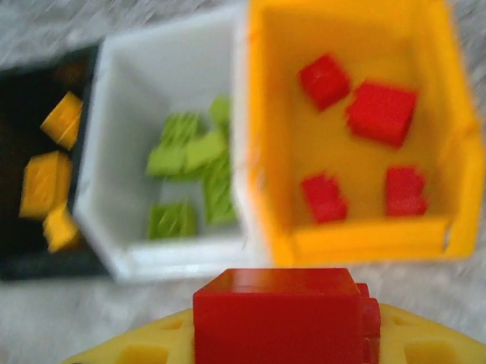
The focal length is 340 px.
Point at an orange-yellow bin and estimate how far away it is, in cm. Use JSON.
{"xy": [390, 34], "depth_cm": 25.5}
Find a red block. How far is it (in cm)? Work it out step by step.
Pixel: (324, 80)
Endpoints: (312, 63), (337, 101)
Apparent span = sqrt((337 - 312)^2 + (101 - 63)^2) = 45 px
Actual span ≈ 3.5 cm
Depth = focal length * actual span / apparent span = 340 * 3.5 / 45 = 26.4 cm
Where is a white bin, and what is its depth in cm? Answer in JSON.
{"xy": [158, 71], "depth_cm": 28.6}
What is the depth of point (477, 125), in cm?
16.9
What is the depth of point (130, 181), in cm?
26.4
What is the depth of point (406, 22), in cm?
24.3
